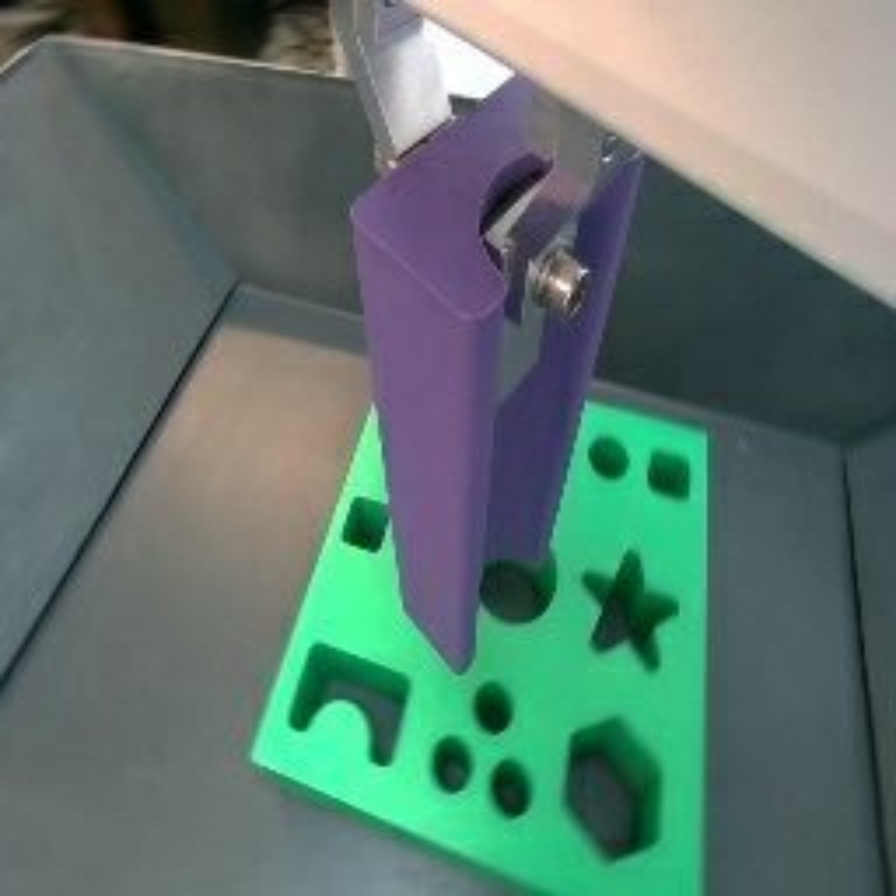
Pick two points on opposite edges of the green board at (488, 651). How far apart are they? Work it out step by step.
Physical size ≈ 23.6 cm
Opposite edges: (288, 651), (705, 651)
Size in the image = 705 − 288 = 417 px
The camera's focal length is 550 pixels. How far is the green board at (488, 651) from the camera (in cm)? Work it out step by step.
Distance = focal length × physical size ÷ size in the image = 550 × 23.6 ÷ 417 = 31.1 cm
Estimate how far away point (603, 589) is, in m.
0.334
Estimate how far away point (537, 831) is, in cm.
26.9
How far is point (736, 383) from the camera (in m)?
0.419
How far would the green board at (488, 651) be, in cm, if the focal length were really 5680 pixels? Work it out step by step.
Distance = focal length × physical size ÷ size in the image = 5680 × 23.6 ÷ 417 = 321.5 cm
